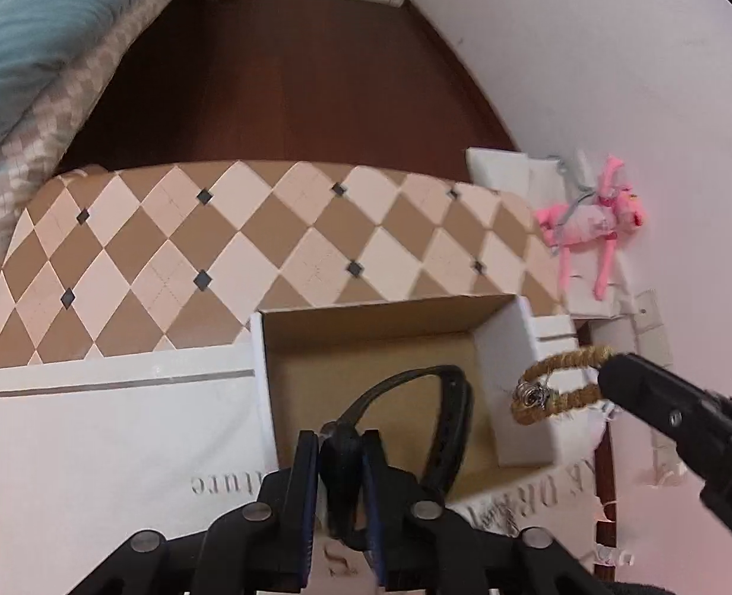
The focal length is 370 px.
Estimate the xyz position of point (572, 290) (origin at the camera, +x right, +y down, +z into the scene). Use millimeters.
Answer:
(455, -29, 711)

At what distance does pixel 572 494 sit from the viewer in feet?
0.867

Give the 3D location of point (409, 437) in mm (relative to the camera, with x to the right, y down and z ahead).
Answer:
(33, 100, 248)

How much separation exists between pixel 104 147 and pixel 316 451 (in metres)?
1.147

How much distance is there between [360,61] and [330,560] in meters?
1.551

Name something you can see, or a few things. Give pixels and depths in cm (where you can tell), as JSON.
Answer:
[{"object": "open cardboard box", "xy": [379, 358], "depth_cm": 26.8}, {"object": "desk", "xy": [106, 453], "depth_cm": 18.9}, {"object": "black band", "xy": [441, 418]}]

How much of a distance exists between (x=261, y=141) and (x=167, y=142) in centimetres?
27.5

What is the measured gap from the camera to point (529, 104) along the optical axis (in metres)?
0.981

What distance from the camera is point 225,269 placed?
26.9cm

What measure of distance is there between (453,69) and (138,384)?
5.531 ft

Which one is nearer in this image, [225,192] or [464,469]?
[464,469]

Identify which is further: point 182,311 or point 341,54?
point 341,54

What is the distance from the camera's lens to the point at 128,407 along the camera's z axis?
208 millimetres

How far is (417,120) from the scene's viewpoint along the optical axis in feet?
3.760

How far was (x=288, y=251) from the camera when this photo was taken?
289 millimetres

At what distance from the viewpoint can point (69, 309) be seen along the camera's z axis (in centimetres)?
22.1

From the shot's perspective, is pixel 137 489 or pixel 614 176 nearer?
pixel 137 489

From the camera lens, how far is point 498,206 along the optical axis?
14.87 inches
